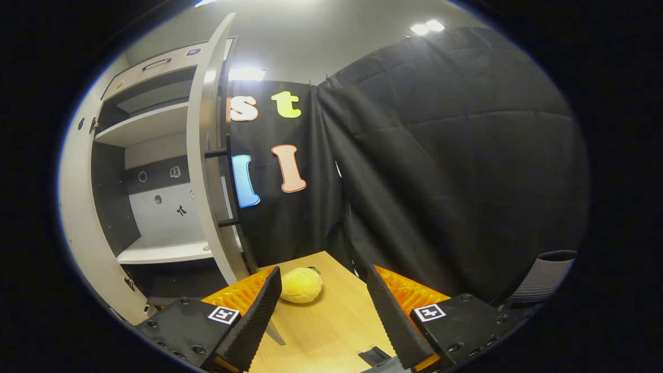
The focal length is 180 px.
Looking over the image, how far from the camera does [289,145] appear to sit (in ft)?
3.384

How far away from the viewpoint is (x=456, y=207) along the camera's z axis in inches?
21.65

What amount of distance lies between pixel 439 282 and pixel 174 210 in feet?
3.748

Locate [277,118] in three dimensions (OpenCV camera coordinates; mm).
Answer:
(-335, -493, 1020)

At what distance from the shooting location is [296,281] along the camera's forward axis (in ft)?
1.858

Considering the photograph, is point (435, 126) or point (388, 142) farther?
point (388, 142)

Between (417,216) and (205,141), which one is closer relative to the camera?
(205,141)

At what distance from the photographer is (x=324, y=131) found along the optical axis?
1.164 m

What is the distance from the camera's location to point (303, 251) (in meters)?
1.010

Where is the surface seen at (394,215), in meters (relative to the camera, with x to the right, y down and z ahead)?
(0.300, 0.154, 0.792)

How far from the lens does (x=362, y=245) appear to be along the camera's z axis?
3.301 feet

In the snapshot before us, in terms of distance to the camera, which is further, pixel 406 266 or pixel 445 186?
pixel 406 266

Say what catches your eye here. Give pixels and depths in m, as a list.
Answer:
- yellow plush toy (301, 285): 0.557 m

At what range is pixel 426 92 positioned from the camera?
55.8 cm

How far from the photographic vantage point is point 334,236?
110.2 centimetres

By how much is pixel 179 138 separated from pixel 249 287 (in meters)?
0.684

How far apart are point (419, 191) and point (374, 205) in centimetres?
26.1

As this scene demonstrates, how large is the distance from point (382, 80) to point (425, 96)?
273 millimetres
